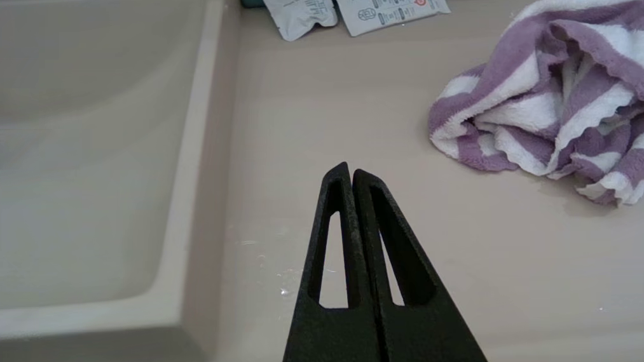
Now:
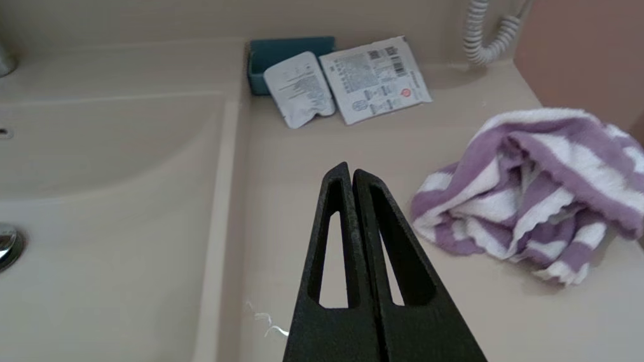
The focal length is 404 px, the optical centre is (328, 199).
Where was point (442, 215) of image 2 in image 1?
[467, 124]
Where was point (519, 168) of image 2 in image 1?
[561, 68]
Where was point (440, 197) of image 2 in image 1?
[466, 99]
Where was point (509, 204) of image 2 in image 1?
[549, 111]
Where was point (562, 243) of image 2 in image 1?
[616, 154]
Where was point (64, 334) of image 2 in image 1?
[18, 267]
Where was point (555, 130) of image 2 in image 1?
[609, 19]
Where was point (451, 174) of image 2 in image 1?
[477, 76]
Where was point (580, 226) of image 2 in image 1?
[638, 134]
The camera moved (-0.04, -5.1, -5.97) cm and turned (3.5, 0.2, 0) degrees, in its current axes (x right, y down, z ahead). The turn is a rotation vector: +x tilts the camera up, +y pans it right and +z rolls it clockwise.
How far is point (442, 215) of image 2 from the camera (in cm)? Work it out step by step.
Match in image 1: (467, 124)
Lens distortion: small
Corrected for the turn = (467, 124) rotated by (-3.5, -0.2, 0) degrees = (464, 149)
Disparity in y = 149 - 215 = -66 px
Pixels from centre = 149 - 199 = -50 px
Depth = (focal length * move down - pixels from centre * move ahead) / disparity = (404 * (-5.1) - (-50) * (-5.97)) / (-66) = (-2060.4 - 298.5) / (-66) = -2358.9 / (-66) = 35.7 cm
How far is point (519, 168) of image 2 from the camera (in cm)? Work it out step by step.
Match in image 1: (561, 68)
Lens distortion: small
Corrected for the turn = (561, 68) rotated by (-3.5, -0.2, 0) degrees = (555, 95)
Disparity in y = 95 - 168 = -73 px
Pixels from centre = 95 - 199 = -104 px
Depth = (focal length * move down - pixels from centre * move ahead) / disparity = (404 * (-5.1) - (-104) * (-5.97)) / (-73) = (-2060.4 - 620.88) / (-73) = -2681.28 / (-73) = 36.7 cm
